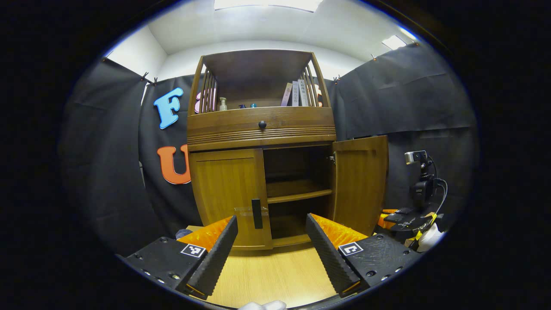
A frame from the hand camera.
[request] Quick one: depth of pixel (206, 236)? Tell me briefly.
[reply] 3.5 inches, roughly.
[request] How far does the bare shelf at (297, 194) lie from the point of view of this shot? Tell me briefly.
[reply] Looks like 18.8 inches.
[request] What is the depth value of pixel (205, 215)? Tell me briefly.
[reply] I'd say 16.7 inches.
